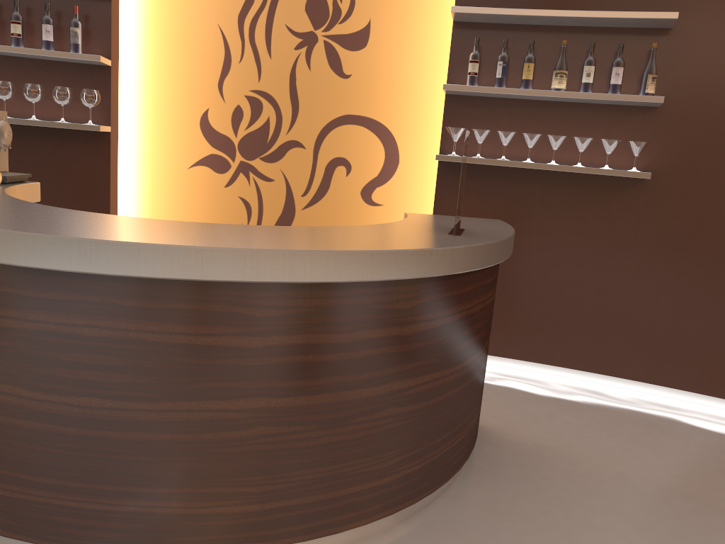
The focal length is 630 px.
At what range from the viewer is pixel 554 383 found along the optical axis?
4.14 metres

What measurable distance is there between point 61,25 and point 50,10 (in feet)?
0.35

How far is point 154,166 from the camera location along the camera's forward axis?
16.4ft

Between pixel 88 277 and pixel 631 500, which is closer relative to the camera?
pixel 88 277

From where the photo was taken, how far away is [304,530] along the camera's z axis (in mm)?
2120

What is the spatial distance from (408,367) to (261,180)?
311 centimetres

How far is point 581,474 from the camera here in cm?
294

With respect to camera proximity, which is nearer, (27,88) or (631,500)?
(631,500)

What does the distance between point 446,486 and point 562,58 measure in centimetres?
256

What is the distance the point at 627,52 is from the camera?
375cm

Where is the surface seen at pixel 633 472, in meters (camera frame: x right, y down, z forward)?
(1.30, 0.96, 3.01)

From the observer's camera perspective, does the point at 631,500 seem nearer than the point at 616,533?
No

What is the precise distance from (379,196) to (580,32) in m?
1.86

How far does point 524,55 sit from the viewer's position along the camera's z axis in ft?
12.8

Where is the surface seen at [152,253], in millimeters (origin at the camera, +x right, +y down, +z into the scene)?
(-586, -52, 1753)

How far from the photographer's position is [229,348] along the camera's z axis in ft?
6.23

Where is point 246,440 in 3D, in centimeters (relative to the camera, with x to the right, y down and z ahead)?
(-37, 53, 197)

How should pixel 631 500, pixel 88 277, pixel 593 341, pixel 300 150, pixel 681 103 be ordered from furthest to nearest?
pixel 300 150
pixel 593 341
pixel 681 103
pixel 631 500
pixel 88 277

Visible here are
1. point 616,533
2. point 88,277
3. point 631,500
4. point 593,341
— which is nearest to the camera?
point 88,277

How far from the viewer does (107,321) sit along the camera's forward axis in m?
1.84

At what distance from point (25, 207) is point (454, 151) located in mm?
2544

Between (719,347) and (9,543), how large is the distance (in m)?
3.77

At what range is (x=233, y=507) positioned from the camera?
2008 mm
